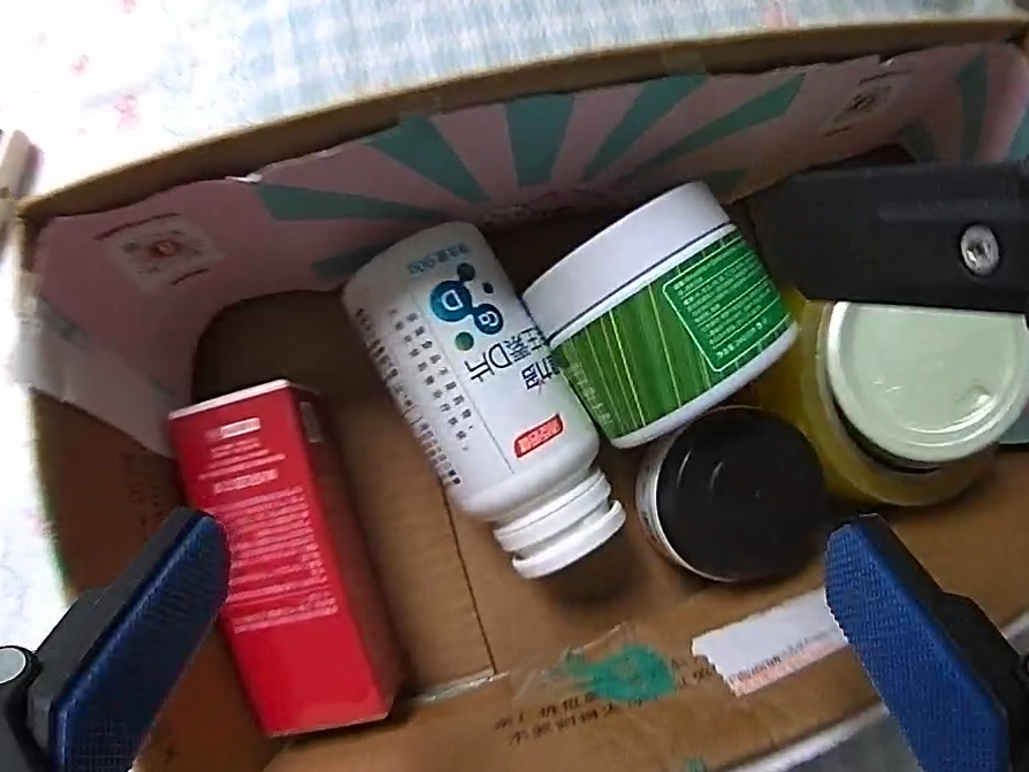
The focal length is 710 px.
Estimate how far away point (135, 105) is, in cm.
26.8
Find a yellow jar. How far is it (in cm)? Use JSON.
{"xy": [929, 383], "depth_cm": 17.1}
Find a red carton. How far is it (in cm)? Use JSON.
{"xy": [309, 632], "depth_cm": 17.8}
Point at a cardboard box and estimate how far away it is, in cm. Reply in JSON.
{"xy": [513, 685], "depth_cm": 20.2}
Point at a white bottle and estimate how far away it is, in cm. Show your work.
Pixel: (462, 357)
Opposite edges: (400, 243), (576, 560)
Size in the image = sqrt((576 - 400)**2 + (560 - 243)**2) = 363 px
True size ~ 9.8 cm
Distance from the camera = focal length * true size / size in the image = 710 * 9.8 / 363 = 19.2 cm
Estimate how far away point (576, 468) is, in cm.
18.6
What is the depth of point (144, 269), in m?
0.183
